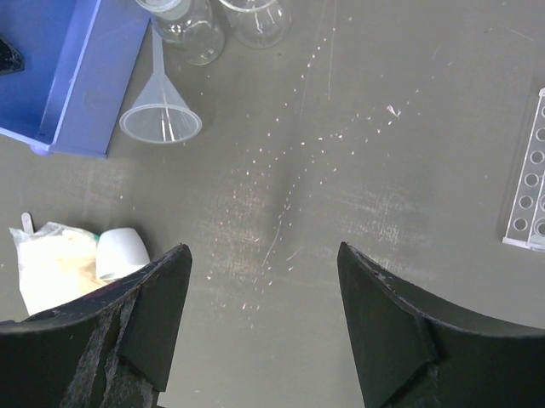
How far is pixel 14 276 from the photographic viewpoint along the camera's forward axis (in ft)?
1.07

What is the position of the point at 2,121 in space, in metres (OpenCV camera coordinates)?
(-0.221, -0.070, 0.271)

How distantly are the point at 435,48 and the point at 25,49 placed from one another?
0.35 meters

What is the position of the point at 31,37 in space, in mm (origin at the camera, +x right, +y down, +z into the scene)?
(-204, -143, 279)

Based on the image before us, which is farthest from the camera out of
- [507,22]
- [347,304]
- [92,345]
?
[507,22]

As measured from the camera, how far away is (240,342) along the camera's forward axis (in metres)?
0.31

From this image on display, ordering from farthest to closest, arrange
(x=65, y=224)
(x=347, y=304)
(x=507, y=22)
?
1. (x=65, y=224)
2. (x=507, y=22)
3. (x=347, y=304)

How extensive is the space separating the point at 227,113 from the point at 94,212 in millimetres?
158

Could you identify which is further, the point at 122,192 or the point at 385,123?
the point at 122,192

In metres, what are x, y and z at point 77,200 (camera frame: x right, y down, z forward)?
(-0.186, -0.006, 0.316)

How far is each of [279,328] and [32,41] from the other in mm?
330

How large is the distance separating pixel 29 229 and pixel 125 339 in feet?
1.02

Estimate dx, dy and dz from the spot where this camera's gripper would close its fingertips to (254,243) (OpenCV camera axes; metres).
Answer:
(-0.013, 0.013, 0.154)

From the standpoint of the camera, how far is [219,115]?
0.986 ft

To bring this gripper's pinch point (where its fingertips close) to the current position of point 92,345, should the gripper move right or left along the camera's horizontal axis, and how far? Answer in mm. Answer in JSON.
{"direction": "left", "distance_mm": 32}

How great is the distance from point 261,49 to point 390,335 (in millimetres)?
274

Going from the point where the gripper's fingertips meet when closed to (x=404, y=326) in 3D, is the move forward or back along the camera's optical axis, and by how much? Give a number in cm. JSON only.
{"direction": "back", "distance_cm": 7.0}

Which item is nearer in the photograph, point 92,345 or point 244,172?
point 92,345

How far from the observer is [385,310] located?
0.09 m

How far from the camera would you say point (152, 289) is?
9.9 centimetres

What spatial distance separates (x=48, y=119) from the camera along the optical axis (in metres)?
0.31

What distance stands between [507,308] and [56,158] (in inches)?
17.03

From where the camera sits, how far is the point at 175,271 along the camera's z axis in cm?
12.4

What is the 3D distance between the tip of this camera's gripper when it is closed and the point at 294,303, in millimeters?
169

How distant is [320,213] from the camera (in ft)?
0.97

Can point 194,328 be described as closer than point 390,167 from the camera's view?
No

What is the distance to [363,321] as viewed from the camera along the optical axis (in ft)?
0.36
